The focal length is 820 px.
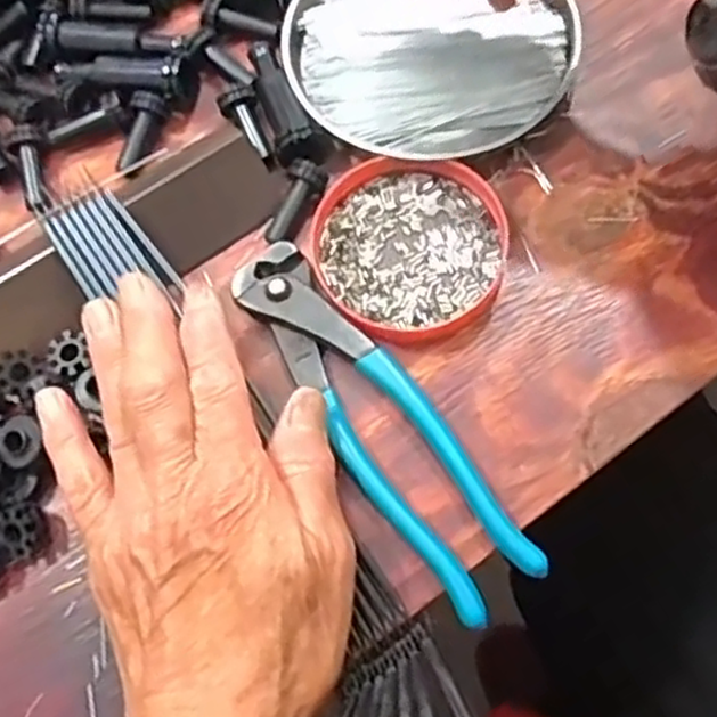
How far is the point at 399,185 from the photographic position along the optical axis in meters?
0.357

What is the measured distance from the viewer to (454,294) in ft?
1.107

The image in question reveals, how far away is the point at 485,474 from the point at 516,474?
0.012m

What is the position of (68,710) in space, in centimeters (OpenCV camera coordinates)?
(-10.2, 12.3, 31.2)

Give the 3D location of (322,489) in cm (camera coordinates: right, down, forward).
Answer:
(-1.2, 4.5, 29.1)

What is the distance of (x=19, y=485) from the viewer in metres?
0.327

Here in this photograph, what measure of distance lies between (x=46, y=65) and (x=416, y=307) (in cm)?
21.6

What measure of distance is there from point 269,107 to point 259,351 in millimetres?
112

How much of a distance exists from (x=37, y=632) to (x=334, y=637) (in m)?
0.118

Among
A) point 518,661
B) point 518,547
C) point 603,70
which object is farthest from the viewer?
point 518,661

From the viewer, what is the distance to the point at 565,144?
0.360 meters

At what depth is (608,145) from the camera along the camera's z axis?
360mm

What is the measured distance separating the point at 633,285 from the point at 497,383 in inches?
2.78

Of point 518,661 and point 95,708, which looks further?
point 518,661

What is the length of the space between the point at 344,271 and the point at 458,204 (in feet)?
0.192

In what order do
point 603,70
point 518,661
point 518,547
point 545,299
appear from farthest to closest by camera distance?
point 518,661 → point 603,70 → point 545,299 → point 518,547

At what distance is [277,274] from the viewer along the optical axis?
1.114 ft

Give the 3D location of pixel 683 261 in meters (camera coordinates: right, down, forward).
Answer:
(0.136, -0.041, 0.337)

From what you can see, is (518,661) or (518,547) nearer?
(518,547)

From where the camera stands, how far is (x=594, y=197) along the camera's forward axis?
1.150 ft

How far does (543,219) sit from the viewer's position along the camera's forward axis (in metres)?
0.350

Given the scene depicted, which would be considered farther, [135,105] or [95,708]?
[135,105]

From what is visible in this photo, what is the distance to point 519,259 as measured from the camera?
0.344m
